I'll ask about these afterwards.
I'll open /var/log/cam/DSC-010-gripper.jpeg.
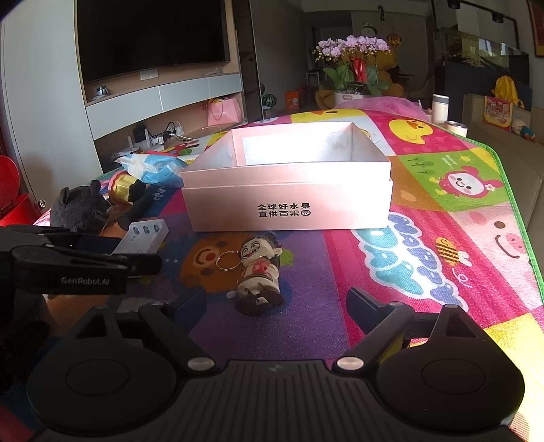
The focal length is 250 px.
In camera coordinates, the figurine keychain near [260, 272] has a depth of 165mm.
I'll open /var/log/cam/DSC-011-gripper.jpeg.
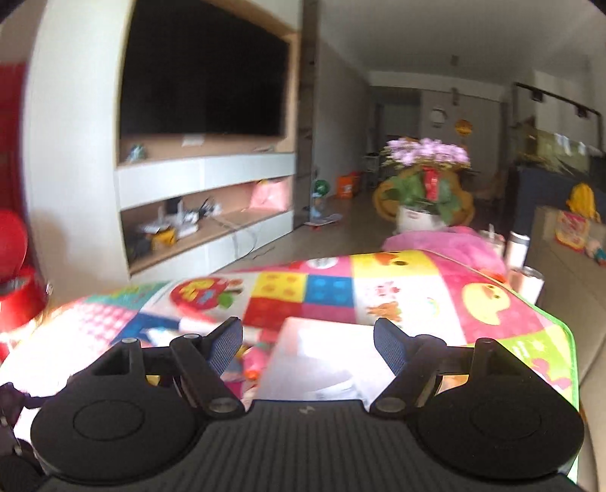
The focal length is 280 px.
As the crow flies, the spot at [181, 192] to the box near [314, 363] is 1401mm.
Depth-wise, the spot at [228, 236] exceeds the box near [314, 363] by 1505mm.
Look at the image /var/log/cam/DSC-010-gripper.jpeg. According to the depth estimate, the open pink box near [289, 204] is 230mm from the camera.
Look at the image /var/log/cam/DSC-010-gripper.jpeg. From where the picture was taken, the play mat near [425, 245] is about 231mm away.
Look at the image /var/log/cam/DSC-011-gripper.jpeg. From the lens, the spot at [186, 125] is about 1439mm away.
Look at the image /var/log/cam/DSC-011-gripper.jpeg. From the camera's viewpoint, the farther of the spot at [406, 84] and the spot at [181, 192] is the spot at [406, 84].
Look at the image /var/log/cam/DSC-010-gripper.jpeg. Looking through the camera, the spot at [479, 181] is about 339mm away.
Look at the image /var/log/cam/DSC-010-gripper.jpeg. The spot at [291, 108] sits 4039mm from the camera.
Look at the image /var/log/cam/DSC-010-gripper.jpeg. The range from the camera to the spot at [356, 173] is 208mm.
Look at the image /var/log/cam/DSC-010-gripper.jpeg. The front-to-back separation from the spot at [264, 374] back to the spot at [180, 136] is 1912mm.
